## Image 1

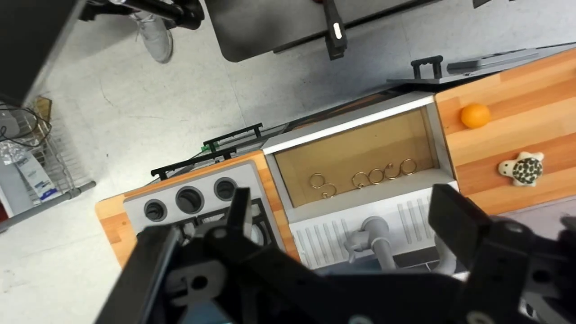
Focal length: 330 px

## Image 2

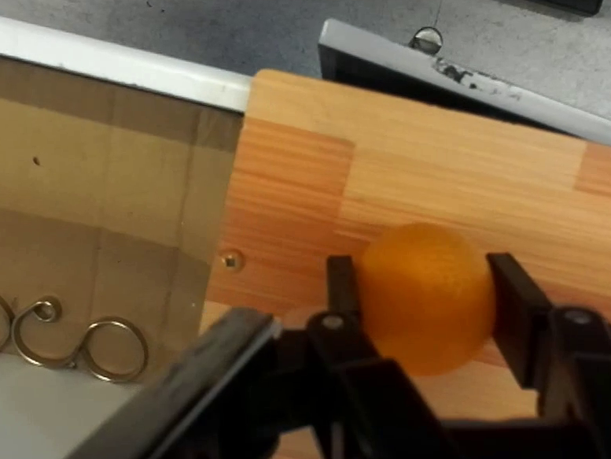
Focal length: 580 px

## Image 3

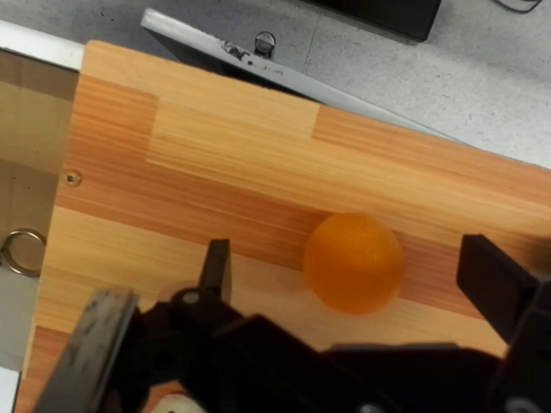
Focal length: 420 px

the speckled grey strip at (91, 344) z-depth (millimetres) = 94
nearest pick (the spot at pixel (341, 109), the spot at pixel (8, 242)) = spot at pixel (341, 109)
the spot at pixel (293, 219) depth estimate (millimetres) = 201
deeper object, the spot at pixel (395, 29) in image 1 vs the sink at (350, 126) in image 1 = spot at pixel (395, 29) in image 1
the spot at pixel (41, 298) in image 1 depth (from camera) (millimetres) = 1552
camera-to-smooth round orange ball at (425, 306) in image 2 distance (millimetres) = 150
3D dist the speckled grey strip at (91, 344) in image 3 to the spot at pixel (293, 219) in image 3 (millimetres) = 120
